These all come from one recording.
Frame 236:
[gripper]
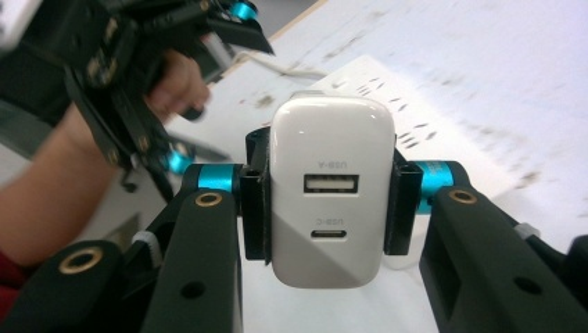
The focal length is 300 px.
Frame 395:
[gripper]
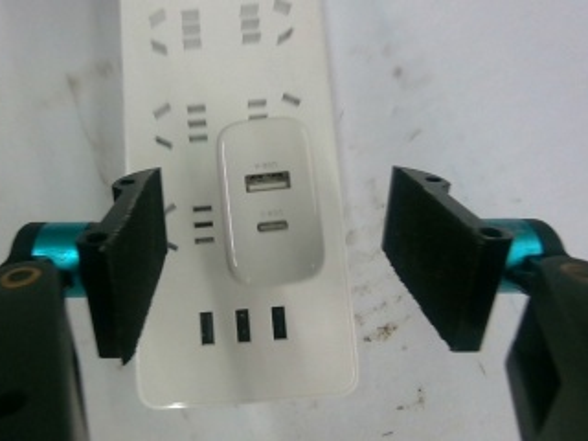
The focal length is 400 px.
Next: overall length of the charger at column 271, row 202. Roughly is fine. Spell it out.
Three inches.
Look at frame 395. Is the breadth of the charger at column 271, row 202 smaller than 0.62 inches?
No.
